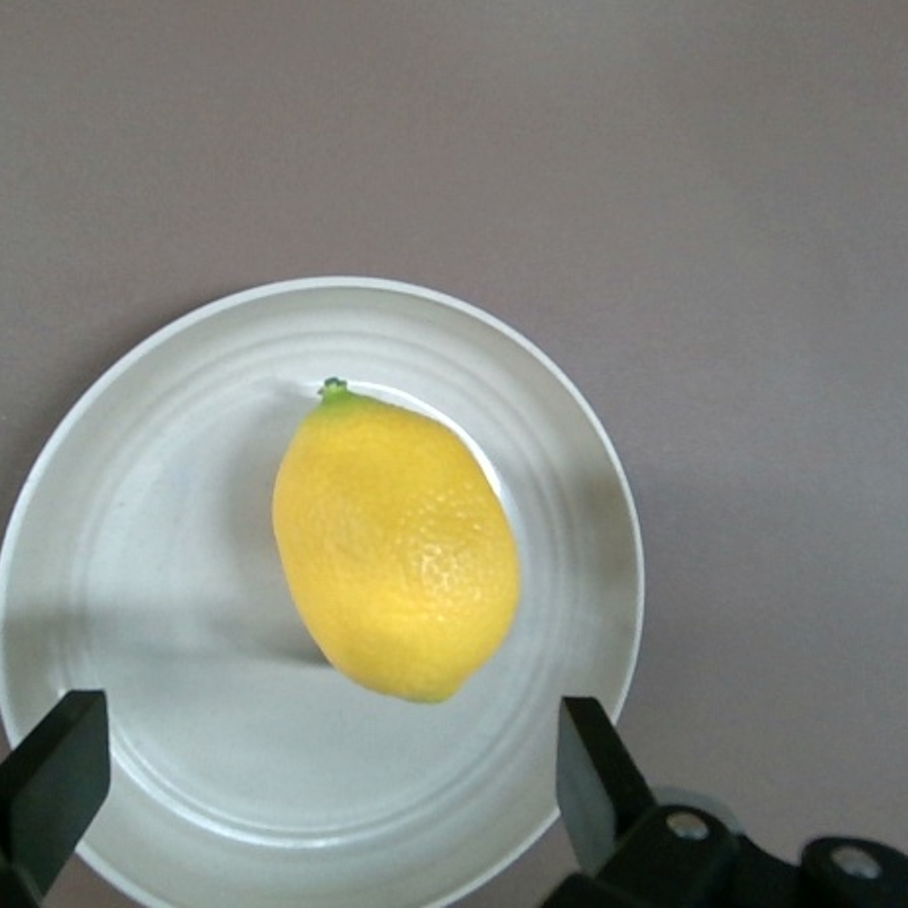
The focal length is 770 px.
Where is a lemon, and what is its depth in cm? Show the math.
Pixel: (396, 548)
Opposite edges: (346, 674), (442, 424)
Span in the image = √((442 - 346)² + (674 - 424)²) = 268 px
Actual span ≈ 6.9 cm
Depth = focal length × actual span / span in the image = 770 × 6.9 / 268 = 19.8 cm
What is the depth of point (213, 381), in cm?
22.1
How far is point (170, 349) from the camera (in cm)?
20.5
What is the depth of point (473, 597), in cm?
18.6
